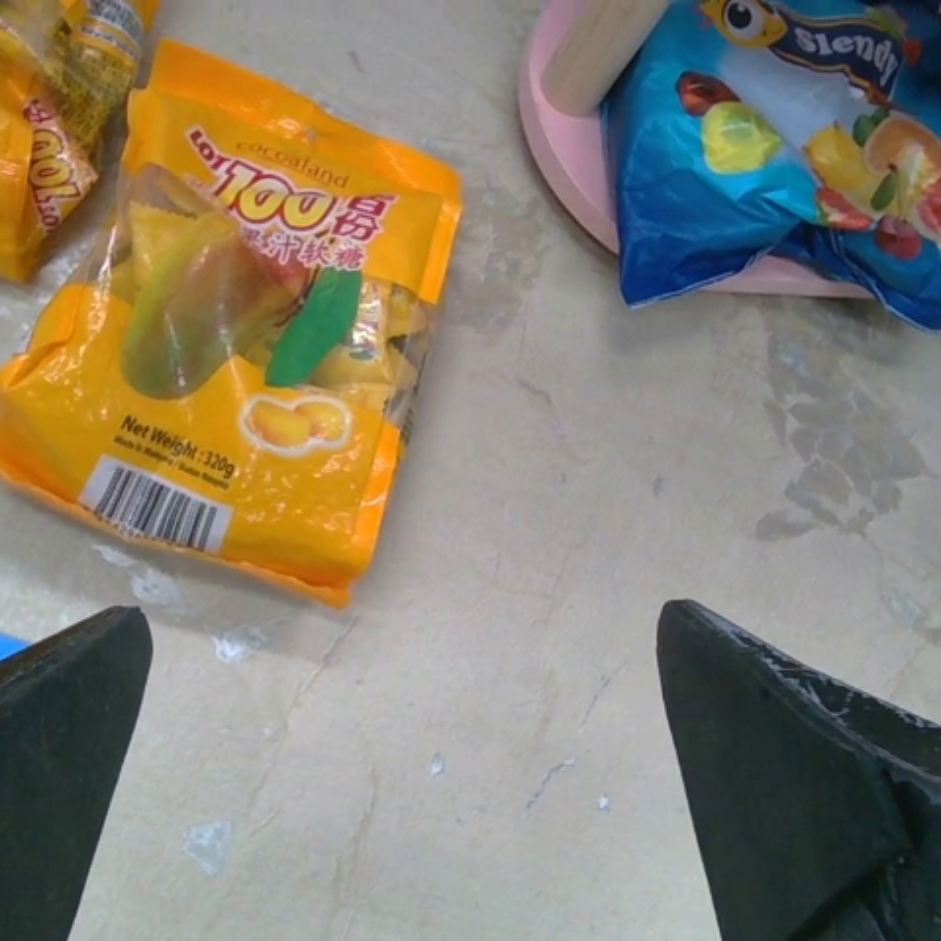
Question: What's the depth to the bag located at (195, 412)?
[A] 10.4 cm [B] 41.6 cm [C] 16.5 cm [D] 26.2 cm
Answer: D

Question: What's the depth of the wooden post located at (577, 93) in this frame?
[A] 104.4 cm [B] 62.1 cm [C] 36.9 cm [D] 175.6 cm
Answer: C

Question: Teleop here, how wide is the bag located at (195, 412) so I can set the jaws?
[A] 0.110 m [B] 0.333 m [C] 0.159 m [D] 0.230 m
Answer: A

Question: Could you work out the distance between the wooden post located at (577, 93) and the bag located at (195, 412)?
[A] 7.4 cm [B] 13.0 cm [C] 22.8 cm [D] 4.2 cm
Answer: C

